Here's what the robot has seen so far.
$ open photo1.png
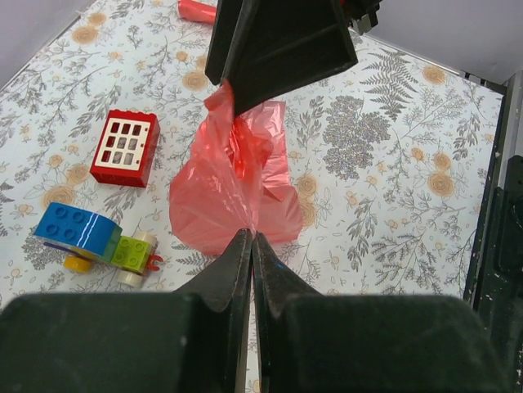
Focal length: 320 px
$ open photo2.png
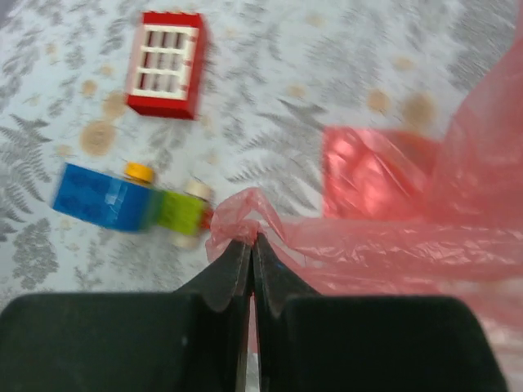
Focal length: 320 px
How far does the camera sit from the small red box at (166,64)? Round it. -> About 12 in
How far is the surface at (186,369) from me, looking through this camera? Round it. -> About 1 in
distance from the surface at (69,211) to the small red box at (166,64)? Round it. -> About 7 in
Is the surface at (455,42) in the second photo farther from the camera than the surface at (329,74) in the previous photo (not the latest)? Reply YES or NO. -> YES
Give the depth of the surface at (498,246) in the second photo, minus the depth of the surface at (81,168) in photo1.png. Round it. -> -6 in
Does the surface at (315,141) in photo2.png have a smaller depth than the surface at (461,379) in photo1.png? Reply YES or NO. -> NO
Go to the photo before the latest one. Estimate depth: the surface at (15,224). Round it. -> About 15 in
